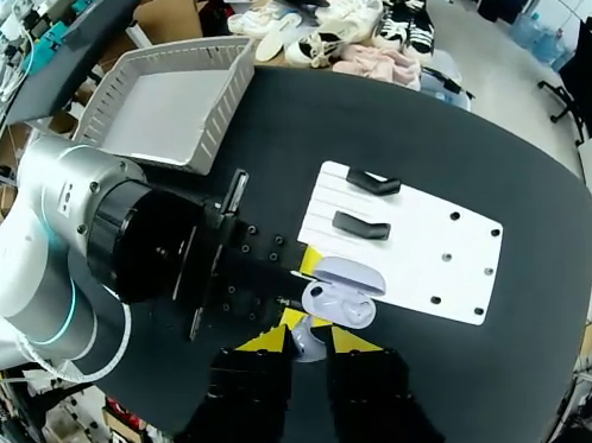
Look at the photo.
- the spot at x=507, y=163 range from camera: 31.9 cm
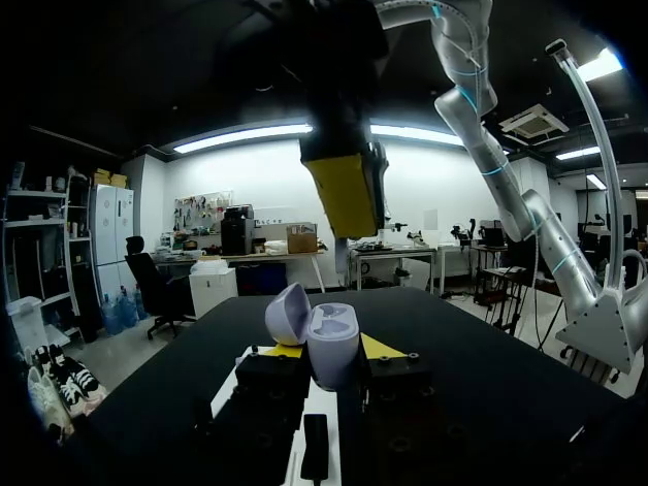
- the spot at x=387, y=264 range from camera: 319.6 cm
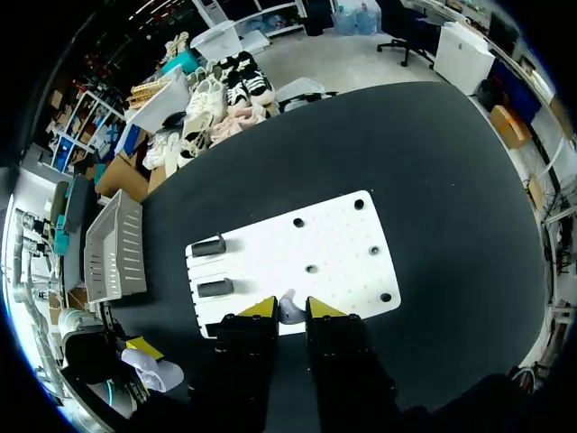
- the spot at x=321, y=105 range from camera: 29.1 cm
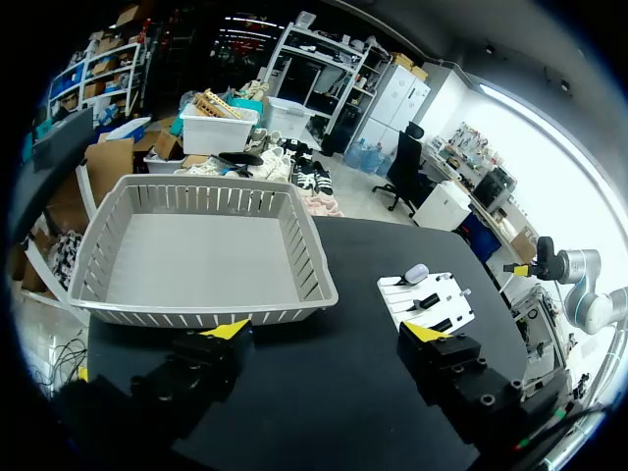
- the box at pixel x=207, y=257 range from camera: 28.5 cm
